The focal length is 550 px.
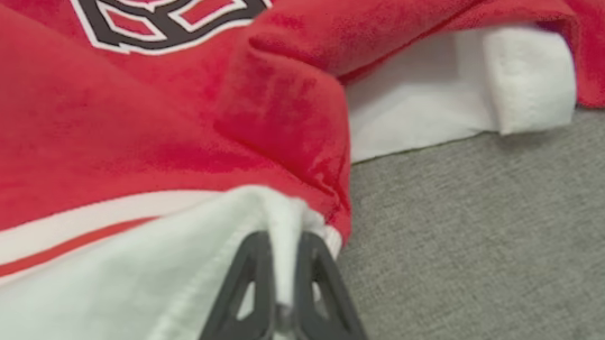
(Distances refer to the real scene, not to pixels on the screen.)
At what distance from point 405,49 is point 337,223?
6.0 cm

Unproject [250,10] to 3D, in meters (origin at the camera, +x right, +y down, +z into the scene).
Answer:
(-0.016, -0.049, 0.175)

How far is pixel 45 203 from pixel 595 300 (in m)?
0.15

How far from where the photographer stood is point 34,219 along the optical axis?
0.461 ft

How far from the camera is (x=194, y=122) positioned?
147mm

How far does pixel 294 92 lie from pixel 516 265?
0.07 metres

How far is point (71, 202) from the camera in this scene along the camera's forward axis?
0.14 meters

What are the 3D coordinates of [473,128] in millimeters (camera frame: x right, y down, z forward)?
(51, -12, 169)

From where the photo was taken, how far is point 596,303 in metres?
0.14

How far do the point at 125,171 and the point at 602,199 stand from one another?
132 millimetres

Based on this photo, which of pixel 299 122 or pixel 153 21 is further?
pixel 153 21

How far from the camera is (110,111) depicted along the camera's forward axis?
14.3 cm

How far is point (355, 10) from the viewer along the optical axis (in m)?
0.14

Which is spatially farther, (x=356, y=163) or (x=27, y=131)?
(x=356, y=163)

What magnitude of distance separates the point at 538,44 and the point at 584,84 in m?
0.03

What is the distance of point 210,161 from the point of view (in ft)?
0.47

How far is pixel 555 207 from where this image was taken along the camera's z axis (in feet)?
0.51

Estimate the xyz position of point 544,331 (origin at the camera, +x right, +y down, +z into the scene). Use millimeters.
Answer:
(61, 41, 138)

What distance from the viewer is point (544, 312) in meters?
0.14

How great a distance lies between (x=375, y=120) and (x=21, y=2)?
105mm
